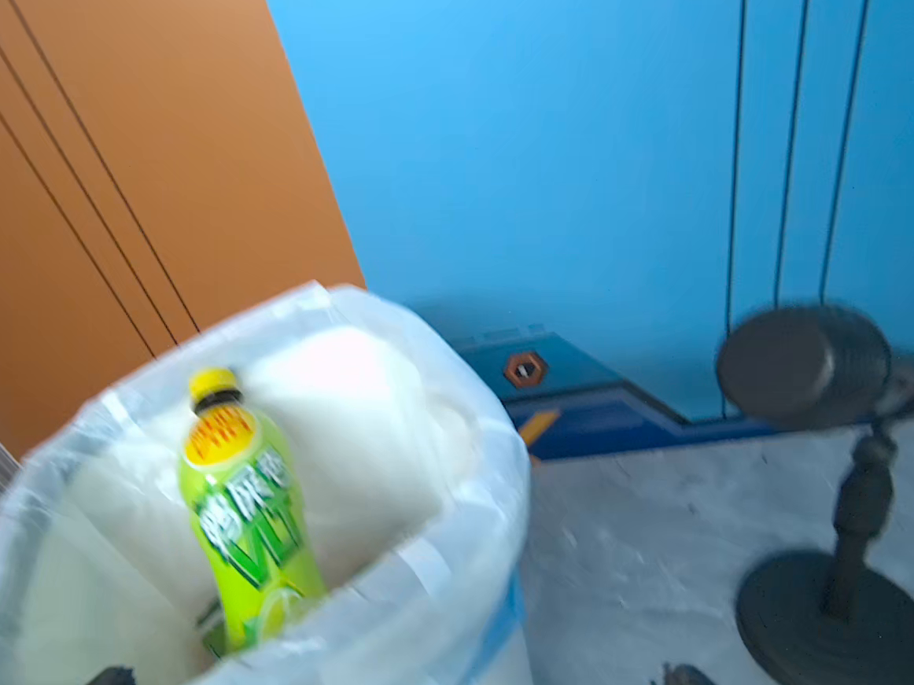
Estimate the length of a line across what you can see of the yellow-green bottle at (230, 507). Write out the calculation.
True span ≈ 6.0 cm
Edge pixels: (192, 519), (298, 487)
Span in the image = √((298 − 192)² + (519 − 487)²) = 111 px
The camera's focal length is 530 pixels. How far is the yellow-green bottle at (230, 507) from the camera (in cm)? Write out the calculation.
Depth = focal length × true span ÷ span in the image = 530 × 6.0 ÷ 111 = 28.6 cm
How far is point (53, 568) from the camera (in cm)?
28.6
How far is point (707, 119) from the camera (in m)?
0.399
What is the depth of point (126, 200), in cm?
51.0
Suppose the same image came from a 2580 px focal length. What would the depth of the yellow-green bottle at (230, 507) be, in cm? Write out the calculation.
Depth = focal length × true span ÷ span in the image = 2580 × 6.0 ÷ 111 = 139.5 cm
